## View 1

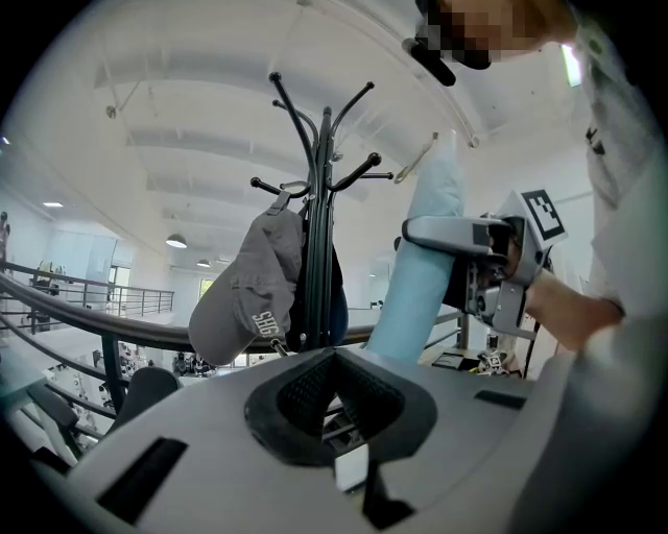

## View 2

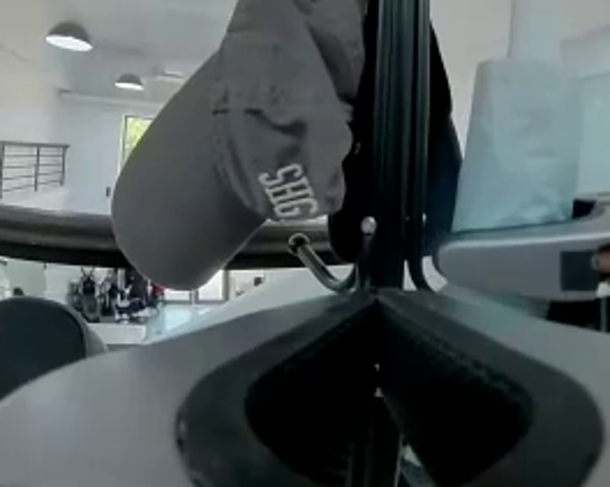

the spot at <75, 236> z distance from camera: 53 centimeters.
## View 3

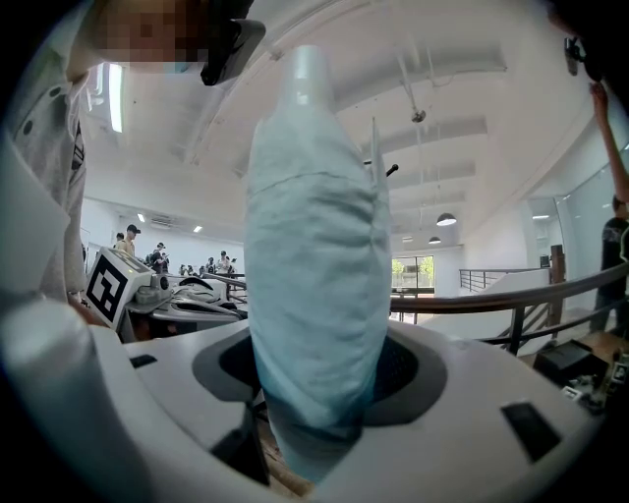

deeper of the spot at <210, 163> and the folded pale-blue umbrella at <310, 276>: The spot at <210, 163>.
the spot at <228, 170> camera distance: 313 centimeters.
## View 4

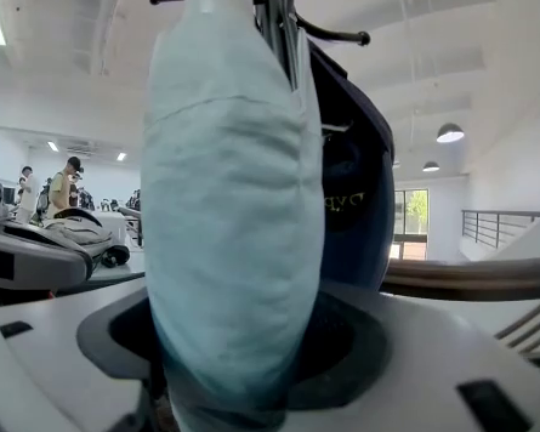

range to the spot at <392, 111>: 366 centimeters.
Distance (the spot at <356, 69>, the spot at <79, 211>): 441 centimeters.
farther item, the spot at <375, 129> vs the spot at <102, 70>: The spot at <102, 70>.
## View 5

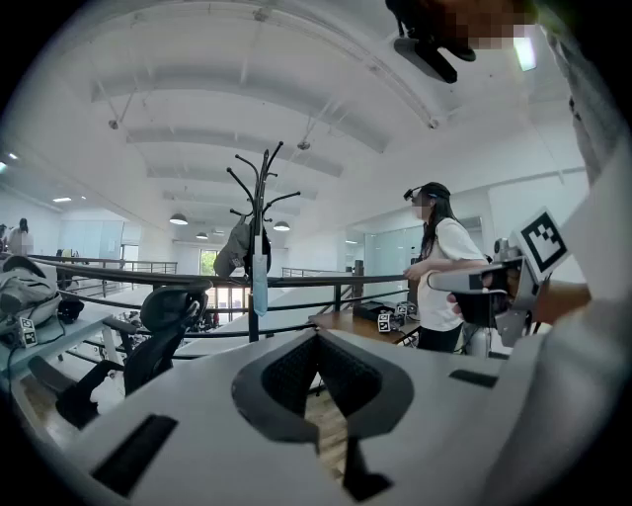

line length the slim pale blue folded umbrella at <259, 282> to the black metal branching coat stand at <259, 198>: 41 centimeters.
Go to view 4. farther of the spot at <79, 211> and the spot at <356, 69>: The spot at <356, 69>.
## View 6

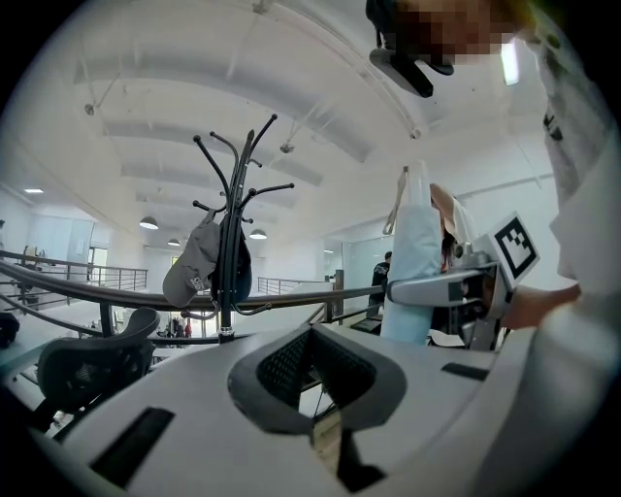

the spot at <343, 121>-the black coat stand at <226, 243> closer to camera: The black coat stand at <226, 243>.
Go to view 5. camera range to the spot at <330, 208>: 437 centimeters.
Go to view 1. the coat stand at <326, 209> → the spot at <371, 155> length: 12 centimeters.
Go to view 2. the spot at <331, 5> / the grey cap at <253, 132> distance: 9 centimeters.
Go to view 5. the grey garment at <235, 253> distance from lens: 60 centimeters.
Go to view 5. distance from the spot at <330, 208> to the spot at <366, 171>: 154 centimeters.
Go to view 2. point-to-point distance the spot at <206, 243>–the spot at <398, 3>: 22 centimeters.
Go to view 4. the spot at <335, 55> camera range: 245 centimeters.
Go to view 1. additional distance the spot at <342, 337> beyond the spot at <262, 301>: 11 centimeters.
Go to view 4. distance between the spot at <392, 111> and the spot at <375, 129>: 509 centimeters.
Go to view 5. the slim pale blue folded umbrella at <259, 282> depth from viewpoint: 60 centimeters.
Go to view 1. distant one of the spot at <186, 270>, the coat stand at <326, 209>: The spot at <186, 270>.
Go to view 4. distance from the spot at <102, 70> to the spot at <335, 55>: 413 centimeters.
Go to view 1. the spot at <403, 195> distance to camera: 292 centimeters.
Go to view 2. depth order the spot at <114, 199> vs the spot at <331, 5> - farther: The spot at <114, 199>.
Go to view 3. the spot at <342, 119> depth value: 212 centimeters.
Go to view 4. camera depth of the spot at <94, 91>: 191 centimeters.
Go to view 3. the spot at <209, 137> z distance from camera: 199 centimeters.
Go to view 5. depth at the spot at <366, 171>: 315 centimeters.
